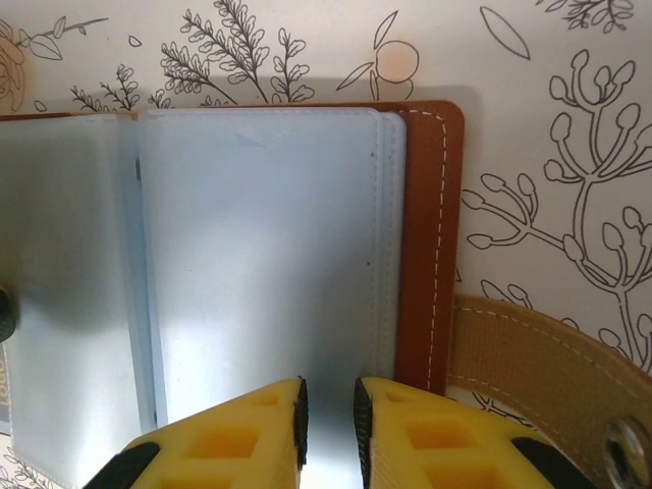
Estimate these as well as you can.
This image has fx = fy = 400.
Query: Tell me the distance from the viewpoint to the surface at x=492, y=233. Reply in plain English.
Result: About 8.4 cm from the camera.
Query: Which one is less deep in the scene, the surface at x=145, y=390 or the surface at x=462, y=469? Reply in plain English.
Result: The surface at x=462, y=469, I think.
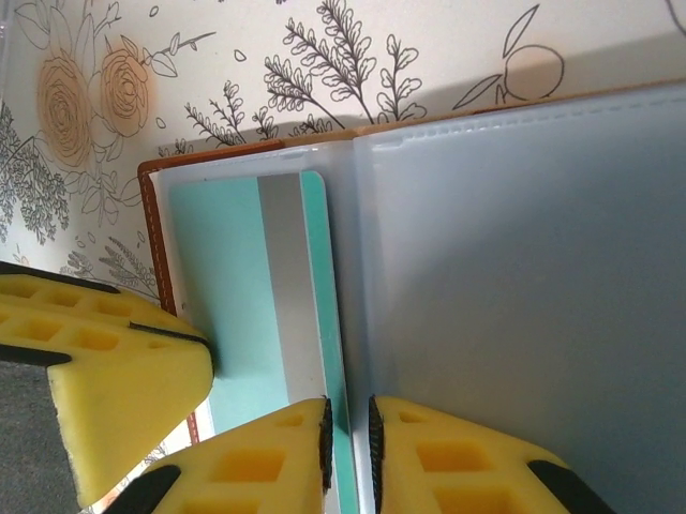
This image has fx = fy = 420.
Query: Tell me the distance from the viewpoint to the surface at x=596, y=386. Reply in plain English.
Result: About 6.5 cm from the camera.
